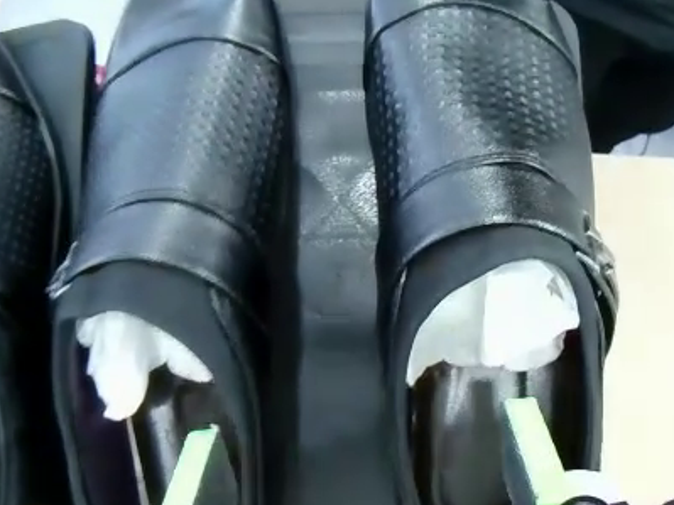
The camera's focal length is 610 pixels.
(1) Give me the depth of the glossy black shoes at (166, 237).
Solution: The photo places the glossy black shoes at (166, 237) at a depth of 17.4 centimetres.
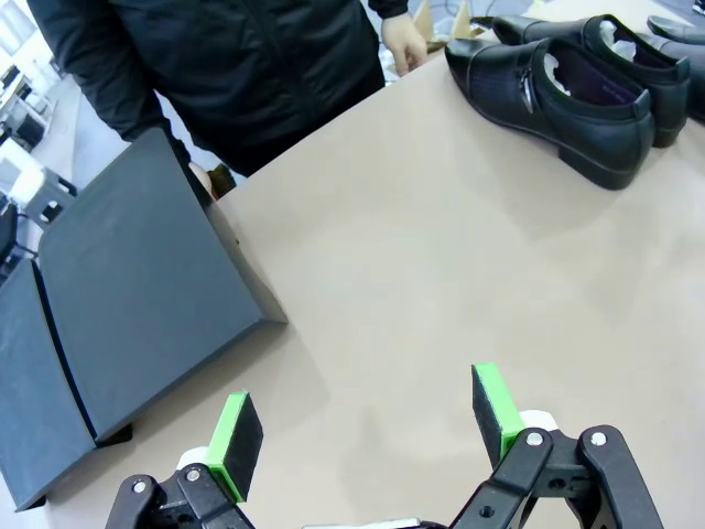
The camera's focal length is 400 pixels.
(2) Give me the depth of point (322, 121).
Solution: The photo places point (322, 121) at a depth of 61.9 centimetres.
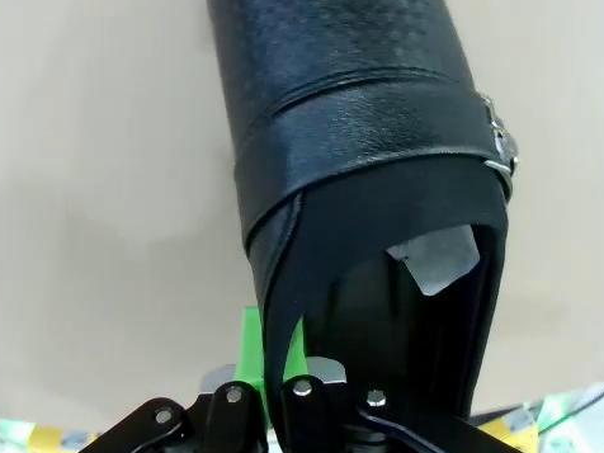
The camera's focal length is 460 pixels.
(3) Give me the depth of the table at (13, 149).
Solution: The photo places the table at (13, 149) at a depth of 19.5 centimetres.
